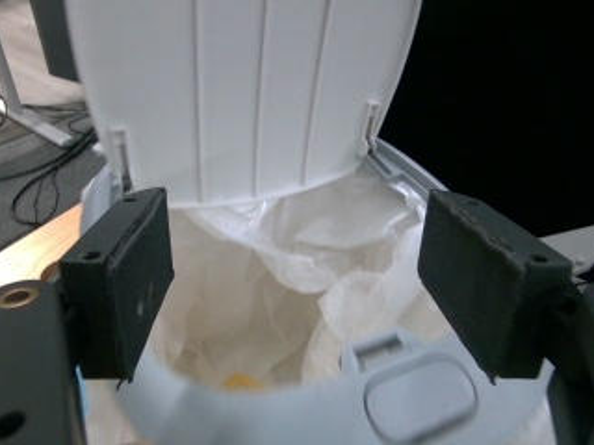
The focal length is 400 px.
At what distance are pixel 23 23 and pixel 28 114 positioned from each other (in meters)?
1.303

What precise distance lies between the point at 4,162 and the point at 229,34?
174.8 cm

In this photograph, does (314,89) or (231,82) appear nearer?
(231,82)

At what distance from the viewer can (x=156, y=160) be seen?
7.81 inches

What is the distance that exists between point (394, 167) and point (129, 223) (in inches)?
7.48

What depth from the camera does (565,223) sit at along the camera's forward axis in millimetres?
355

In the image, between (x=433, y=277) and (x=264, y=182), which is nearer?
(x=433, y=277)

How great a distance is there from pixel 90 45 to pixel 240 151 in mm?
88

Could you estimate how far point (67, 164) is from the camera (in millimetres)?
1563

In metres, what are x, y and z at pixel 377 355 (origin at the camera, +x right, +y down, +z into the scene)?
(0.029, 0.048, 0.147)

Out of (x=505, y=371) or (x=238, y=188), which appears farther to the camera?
(x=238, y=188)

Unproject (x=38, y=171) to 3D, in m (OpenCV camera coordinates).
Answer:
(-1.011, -0.199, 1.503)

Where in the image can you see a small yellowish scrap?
(240,381)

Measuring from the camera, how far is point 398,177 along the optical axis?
24.3cm

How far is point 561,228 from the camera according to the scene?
36.0 cm

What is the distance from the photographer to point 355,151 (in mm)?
253

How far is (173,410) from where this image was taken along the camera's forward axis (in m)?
0.122

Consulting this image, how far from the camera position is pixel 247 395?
12.6cm
